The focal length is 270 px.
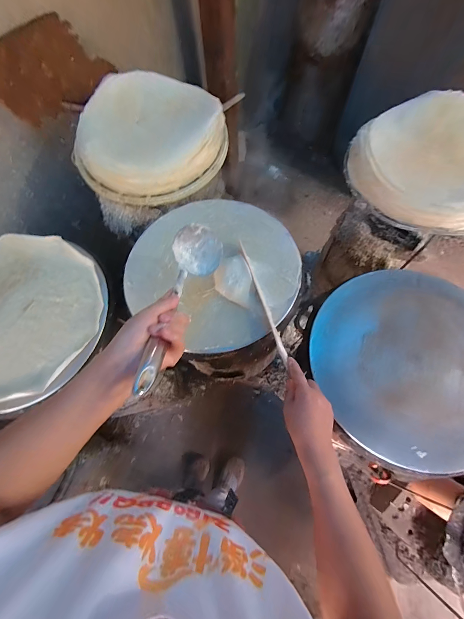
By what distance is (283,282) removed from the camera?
56.4 centimetres

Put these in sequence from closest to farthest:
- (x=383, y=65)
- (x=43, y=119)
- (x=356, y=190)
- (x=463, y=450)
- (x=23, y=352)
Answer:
1. (x=463, y=450)
2. (x=23, y=352)
3. (x=356, y=190)
4. (x=43, y=119)
5. (x=383, y=65)

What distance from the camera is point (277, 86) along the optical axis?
180.5 cm

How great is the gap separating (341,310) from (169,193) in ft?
1.670

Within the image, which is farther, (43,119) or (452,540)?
(43,119)

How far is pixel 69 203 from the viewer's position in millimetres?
1004

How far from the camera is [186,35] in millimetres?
1128

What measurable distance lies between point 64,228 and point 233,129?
1.001 metres

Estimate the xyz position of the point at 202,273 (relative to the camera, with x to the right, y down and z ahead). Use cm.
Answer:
(-5.5, -6.5, 50.4)

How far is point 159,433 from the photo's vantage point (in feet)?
4.281

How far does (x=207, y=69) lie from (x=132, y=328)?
54.08 inches

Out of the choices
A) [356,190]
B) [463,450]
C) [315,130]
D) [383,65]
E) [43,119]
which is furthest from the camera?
[315,130]

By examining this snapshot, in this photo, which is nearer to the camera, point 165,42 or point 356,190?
point 356,190

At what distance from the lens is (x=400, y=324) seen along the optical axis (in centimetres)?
53.6

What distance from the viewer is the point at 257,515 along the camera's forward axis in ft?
3.784

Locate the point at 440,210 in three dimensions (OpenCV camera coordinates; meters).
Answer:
(0.437, -0.208, 0.576)

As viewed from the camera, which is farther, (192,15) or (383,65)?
(383,65)

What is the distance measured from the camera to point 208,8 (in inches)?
39.44

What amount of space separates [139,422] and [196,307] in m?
1.011

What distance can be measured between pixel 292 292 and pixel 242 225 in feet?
0.639

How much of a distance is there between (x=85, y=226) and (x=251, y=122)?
54.28 inches

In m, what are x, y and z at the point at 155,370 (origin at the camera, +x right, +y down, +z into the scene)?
(-0.083, 0.065, 0.295)

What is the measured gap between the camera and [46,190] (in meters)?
0.918
